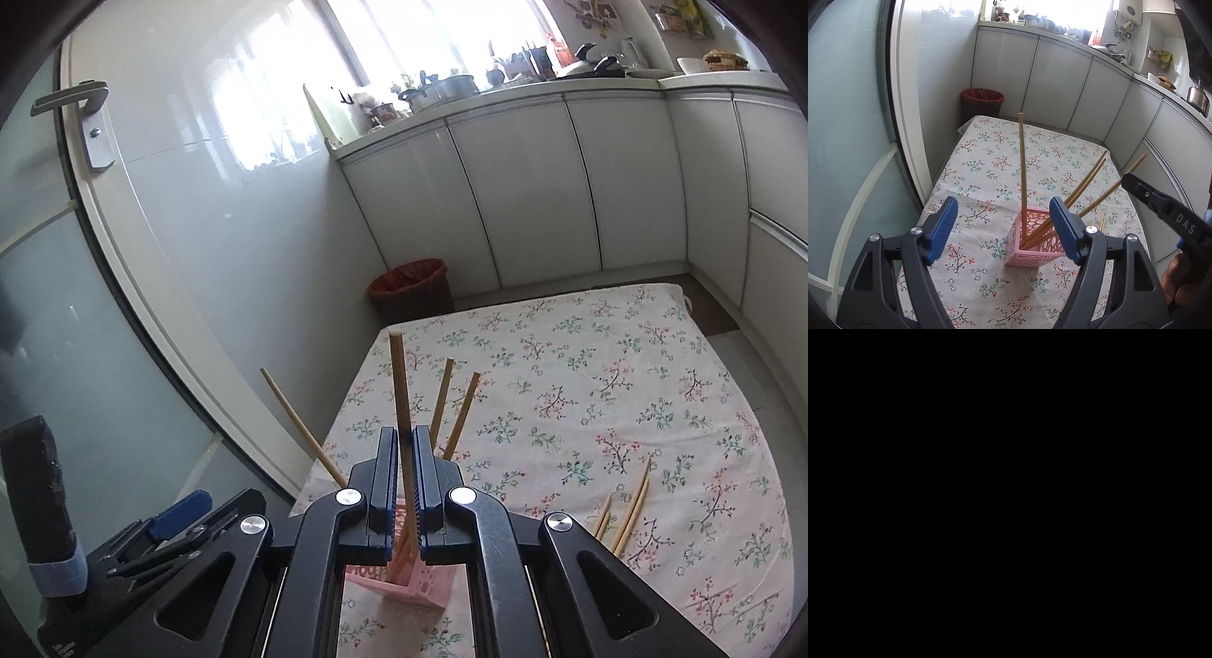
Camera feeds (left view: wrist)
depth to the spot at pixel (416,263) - 105.7 cm
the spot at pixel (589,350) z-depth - 39.4 cm
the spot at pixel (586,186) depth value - 77.4 cm
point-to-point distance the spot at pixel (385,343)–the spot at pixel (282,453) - 28.9 cm
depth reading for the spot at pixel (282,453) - 43.1 cm
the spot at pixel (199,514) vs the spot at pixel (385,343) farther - the spot at pixel (385,343)
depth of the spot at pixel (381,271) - 111.7 cm
